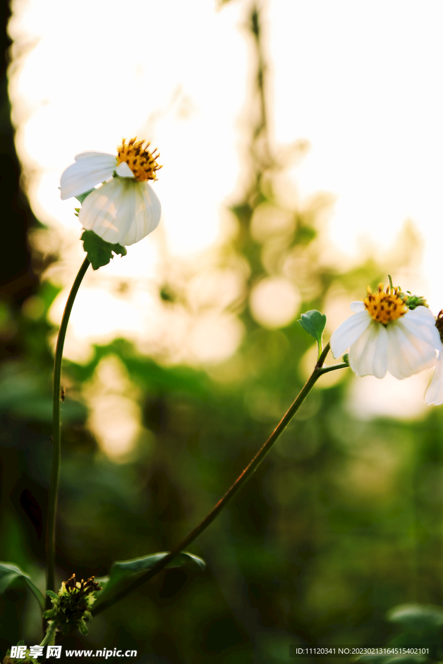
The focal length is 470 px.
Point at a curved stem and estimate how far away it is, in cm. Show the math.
Position in the image: (57, 435)
Edge pixels: (47, 607), (86, 257)
Size in the image = √((86 − 47)² + (607 − 257)²) = 352 px
True size ≈ 6.6 cm
Depth = focal length × true size / size in the image = 470 × 6.6 / 352 = 8.8 cm
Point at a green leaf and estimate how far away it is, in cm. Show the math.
Position in the image: (139, 567)
Edge pixels: (100, 583), (200, 557)
Size in the image = √((200 − 100)² + (583 − 557)²) = 103 px
True size ≈ 2.1 cm
Depth = focal length × true size / size in the image = 470 × 2.1 / 103 = 9.6 cm
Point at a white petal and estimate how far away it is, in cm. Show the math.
Position in the image: (120, 211)
Edge pixels: (78, 215), (161, 207)
Size in the image = √((161 − 78)² + (215 − 207)²) = 83 px
True size ≈ 1.5 cm
Depth = focal length × true size / size in the image = 470 × 1.5 / 83 = 8.5 cm
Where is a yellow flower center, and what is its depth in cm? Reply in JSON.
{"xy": [139, 159], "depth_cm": 8.6}
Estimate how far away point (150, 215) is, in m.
0.085
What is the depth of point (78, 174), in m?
0.081
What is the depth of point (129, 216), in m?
0.082
